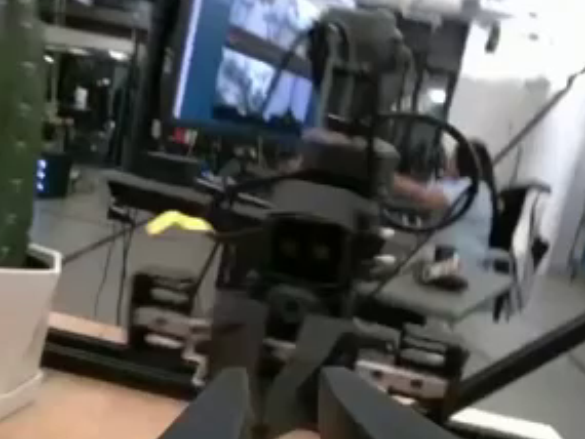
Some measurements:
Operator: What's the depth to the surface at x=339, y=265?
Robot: 36.8 centimetres
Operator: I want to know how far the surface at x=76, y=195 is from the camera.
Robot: 596.6 centimetres
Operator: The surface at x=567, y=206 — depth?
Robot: 566.3 centimetres
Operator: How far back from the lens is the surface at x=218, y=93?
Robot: 136.8 centimetres
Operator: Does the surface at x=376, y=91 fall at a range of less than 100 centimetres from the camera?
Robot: yes
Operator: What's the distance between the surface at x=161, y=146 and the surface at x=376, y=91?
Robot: 90.3 centimetres
